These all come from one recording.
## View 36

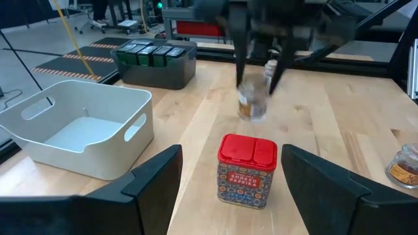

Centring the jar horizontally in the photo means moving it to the left.
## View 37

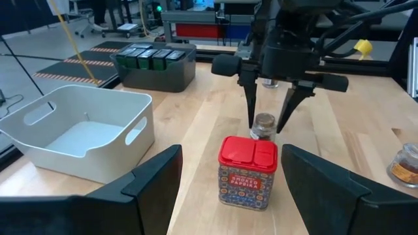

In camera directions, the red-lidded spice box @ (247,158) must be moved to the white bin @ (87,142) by 26 cm left, 0 cm up and 15 cm forward.
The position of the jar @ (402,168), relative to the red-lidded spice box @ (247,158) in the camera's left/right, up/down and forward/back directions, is 22 cm right, 2 cm down and 5 cm forward.
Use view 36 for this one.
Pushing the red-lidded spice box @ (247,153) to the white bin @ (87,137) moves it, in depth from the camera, farther
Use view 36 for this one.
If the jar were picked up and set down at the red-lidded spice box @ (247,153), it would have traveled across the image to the left.
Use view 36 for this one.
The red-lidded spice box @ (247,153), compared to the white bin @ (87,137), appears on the right side in the image.
